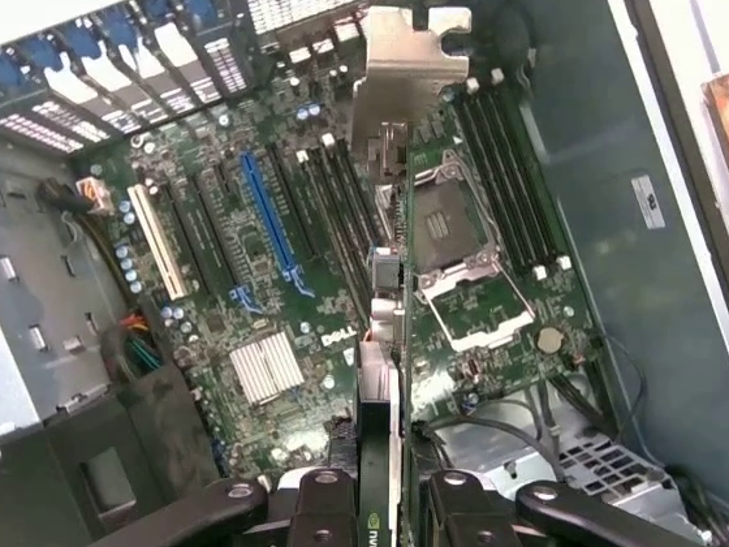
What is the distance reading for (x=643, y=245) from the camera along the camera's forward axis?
30.5cm

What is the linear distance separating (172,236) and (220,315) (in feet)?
0.23

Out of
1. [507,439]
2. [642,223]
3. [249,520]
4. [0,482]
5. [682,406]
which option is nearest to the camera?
[249,520]

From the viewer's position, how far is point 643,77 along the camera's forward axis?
0.817 feet

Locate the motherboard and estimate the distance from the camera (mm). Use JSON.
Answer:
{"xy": [266, 288], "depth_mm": 383}

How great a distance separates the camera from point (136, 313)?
0.35 m

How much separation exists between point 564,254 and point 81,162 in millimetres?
365

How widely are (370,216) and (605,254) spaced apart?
0.17 metres

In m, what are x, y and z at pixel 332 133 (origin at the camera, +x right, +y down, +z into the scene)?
(-0.023, -0.101, 0.370)

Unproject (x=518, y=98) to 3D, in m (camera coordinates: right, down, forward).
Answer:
(0.117, -0.133, 0.392)

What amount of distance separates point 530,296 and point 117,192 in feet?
1.05

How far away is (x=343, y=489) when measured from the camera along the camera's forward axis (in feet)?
0.33

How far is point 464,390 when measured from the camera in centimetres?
39.7

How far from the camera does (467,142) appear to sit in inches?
15.47

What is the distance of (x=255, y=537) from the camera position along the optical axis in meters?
0.09

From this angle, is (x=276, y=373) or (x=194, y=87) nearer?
(x=194, y=87)

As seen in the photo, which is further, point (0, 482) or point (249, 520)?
point (0, 482)

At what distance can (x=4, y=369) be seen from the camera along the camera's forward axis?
0.23 meters
